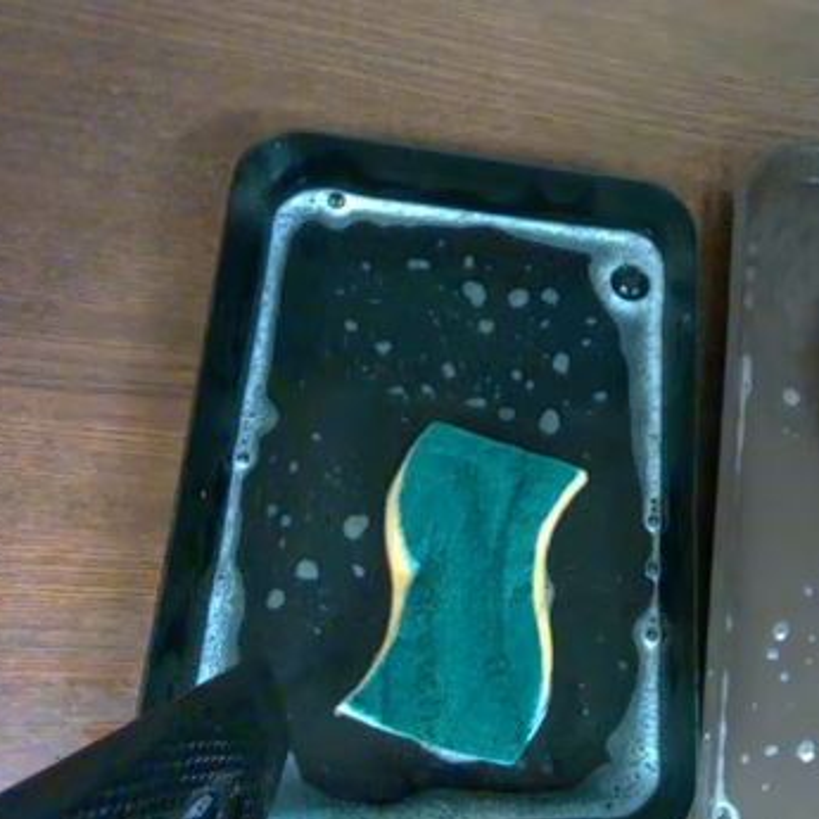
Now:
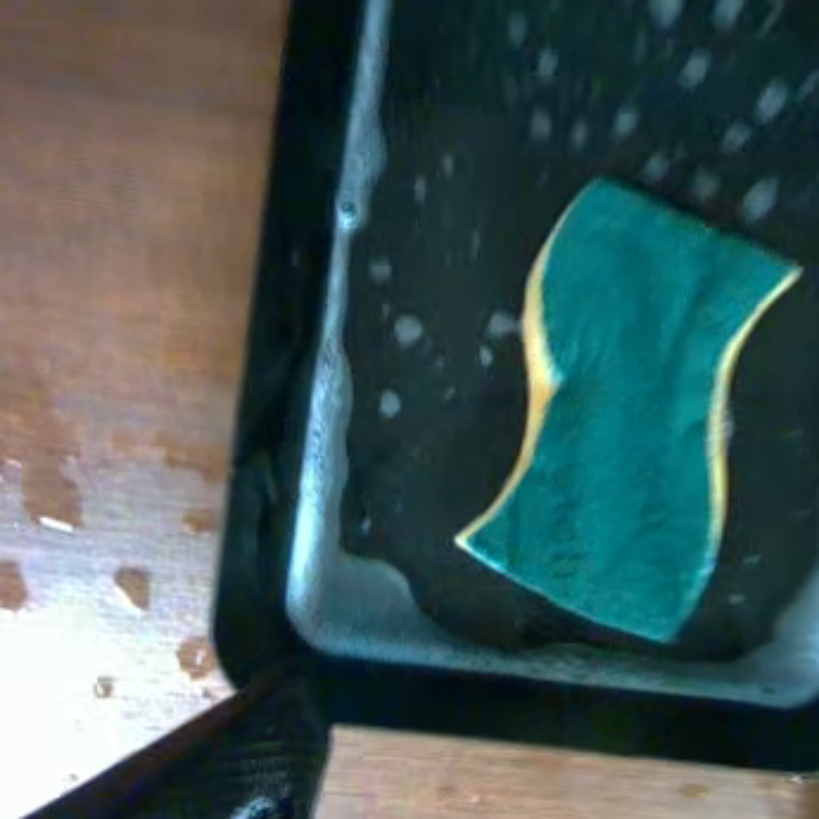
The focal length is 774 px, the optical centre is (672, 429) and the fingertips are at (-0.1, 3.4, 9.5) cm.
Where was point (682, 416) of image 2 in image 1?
[511, 584]
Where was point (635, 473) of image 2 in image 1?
[479, 632]
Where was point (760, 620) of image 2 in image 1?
[593, 746]
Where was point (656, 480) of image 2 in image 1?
[496, 636]
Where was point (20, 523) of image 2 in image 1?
out of view
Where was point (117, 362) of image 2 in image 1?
[27, 599]
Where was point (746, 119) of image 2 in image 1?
[536, 370]
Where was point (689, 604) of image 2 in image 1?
[532, 729]
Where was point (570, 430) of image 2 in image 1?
[426, 605]
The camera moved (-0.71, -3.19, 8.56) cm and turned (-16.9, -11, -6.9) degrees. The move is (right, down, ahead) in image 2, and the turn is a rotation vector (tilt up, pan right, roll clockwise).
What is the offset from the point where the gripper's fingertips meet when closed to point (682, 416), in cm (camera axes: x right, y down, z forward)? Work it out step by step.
Match in image 1: (511, 584)
Lens distortion: small
Corrected for the turn = (511, 584) rotated by (16.9, 11, 6.9) degrees = (660, 342)
Disparity in y = 342 - 416 = -74 px
Pixels from centre = 342 - 429 = -87 px
Depth = (focal length * move down - pixels from centre * move ahead) / disparity = (774 * (-3.19) - (-87) * 8.56) / (-74) = (-2469.06 - (-744.72)) / (-74) = -1724.34 / (-74) = 23.3 cm
Right of the camera = (x - centre x) * depth / focal length = (682 - 672) * 23.3 / 774 = 0.3 cm
Down from the camera = (y - centre y) * depth / focal length = (416 - 429) * 23.3 / 774 = -0.4 cm
From the fingertips = (right, down, depth) - fingertips = (0.3, -0.4, 23.3) - (-0.1, 3.4, 9.5) = (0.4, -3.8, 13.8) cm
Between the fingers? no
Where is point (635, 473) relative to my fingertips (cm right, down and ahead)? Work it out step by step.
Match in image 1: (479, 632)
Lens distortion: small
Corrected for the turn = (479, 632) rotated by (16.9, 11, 6.9) degrees = (627, 382)
Disparity in y = 382 - 473 = -91 px
Pixels from centre = 382 - 429 = -47 px
Depth = (focal length * move down - pixels from centre * move ahead) / disparity = (774 * (-3.19) - (-47) * 8.56) / (-91) = (-2469.06 - (-402.32)) / (-91) = -2066.74 / (-91) = 22.7 cm
Right of the camera = (x - centre x) * depth / focal length = (635 - 672) * 22.7 / 774 = -1.1 cm
Down from the camera = (y - centre y) * depth / focal length = (473 - 429) * 22.7 / 774 = 1.3 cm
From the fingertips = (right, down, depth) - fingertips = (-1.1, 1.3, 22.7) - (-0.1, 3.4, 9.5) = (-1.0, -2.1, 13.2) cm
Between the fingers? no
